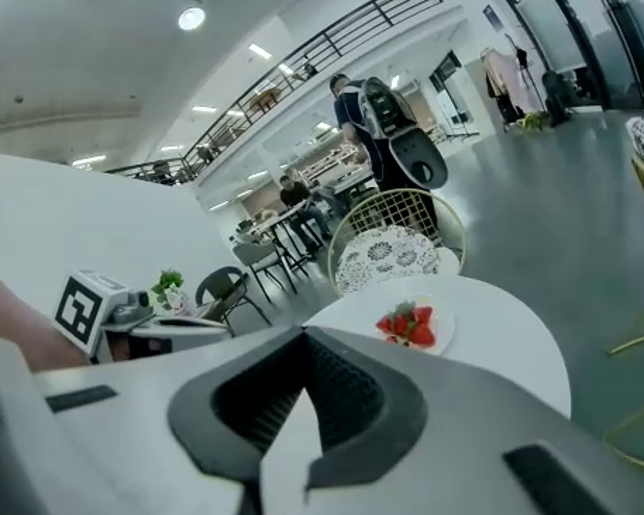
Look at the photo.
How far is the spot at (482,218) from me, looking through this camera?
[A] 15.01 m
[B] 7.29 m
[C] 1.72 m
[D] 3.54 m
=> [C]
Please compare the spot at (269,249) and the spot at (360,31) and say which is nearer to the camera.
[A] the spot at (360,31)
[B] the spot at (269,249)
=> [B]
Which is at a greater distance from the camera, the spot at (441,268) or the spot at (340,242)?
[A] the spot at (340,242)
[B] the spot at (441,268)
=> [A]
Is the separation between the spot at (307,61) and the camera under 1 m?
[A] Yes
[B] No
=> [B]
